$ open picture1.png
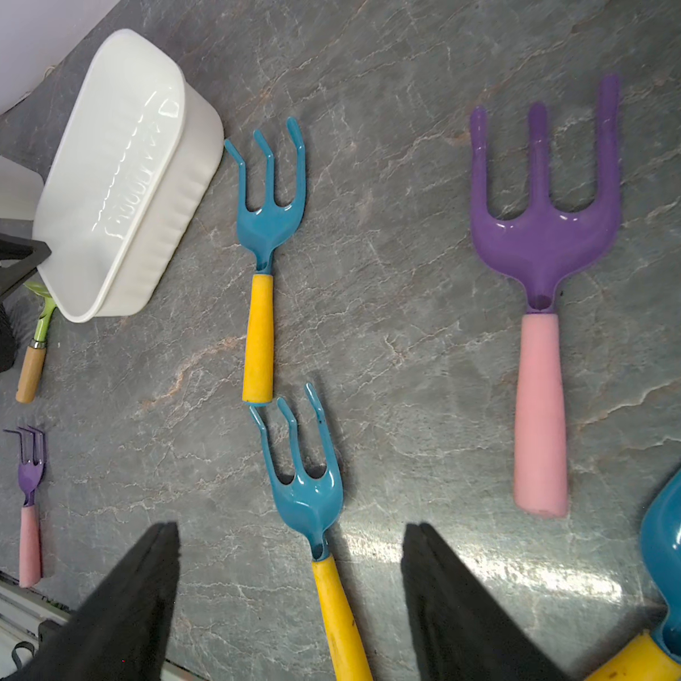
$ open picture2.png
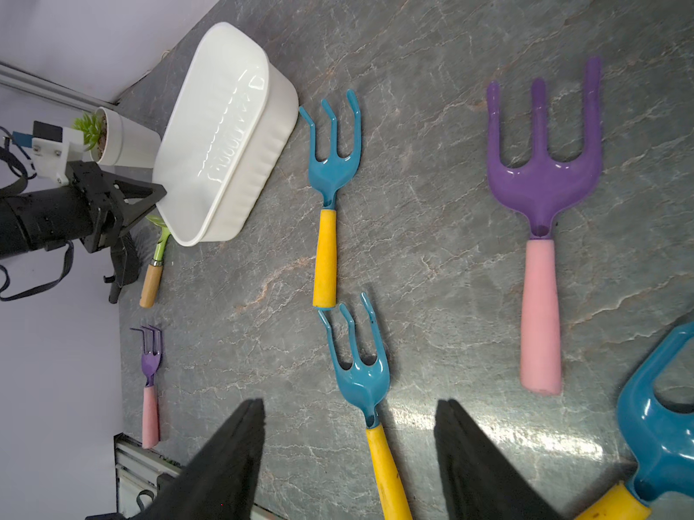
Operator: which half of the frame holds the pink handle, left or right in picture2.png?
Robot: right
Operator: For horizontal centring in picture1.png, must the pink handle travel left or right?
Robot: left
